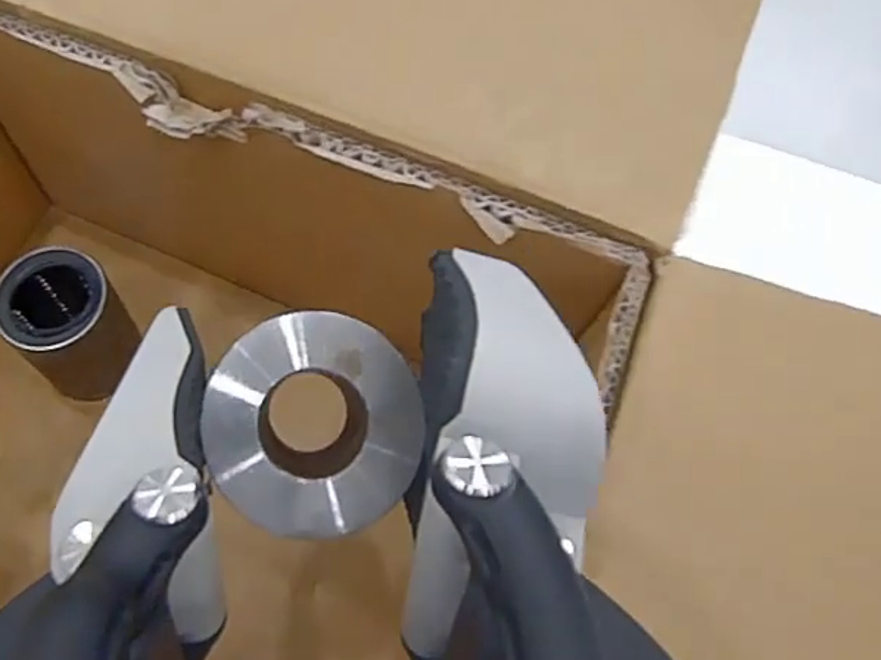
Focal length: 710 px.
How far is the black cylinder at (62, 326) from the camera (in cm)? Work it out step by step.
Actual size ~ 4.6 cm
Edge pixels: (30, 361), (107, 280)
Size in the image = sqrt((107 - 30)**2 + (361 - 280)**2) = 112 px
Depth = focal length * actual size / size in the image = 710 * 4.6 / 112 = 29.2 cm
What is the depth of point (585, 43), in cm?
22.8
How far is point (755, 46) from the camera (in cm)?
130.4
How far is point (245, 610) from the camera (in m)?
0.315
